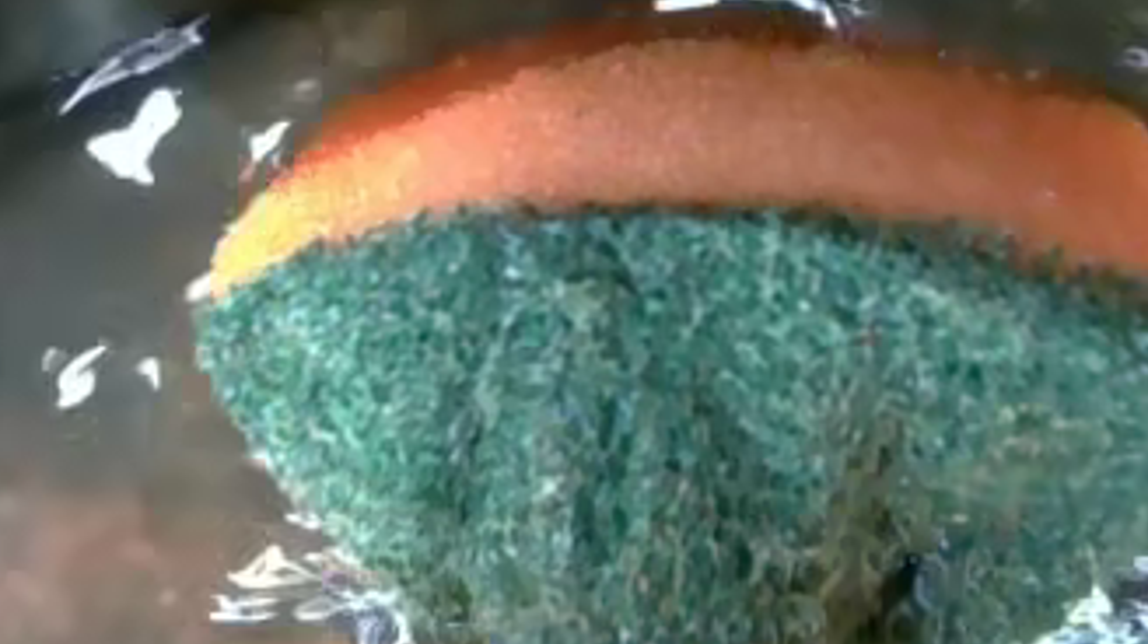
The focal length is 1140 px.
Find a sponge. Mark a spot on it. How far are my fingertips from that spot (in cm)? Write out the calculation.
Where the fingertips would meet: pixel (704, 597), depth ≈ 9.5 cm
Sponge: pixel (740, 404), depth ≈ 6.5 cm
Forward = object depth − fingertip depth = 6.5 − 9.5 = -3.0 cm
Right of the fingertips ≈ 0.2 cm
Down from the fingertips ≈ -2.2 cm
Distance = √(forward² + right² + down²) = √((-3.0)² + 0.2² + (-2.2)²) = 3.7 cm
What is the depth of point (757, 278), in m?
0.063
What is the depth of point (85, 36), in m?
0.074
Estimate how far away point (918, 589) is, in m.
0.072
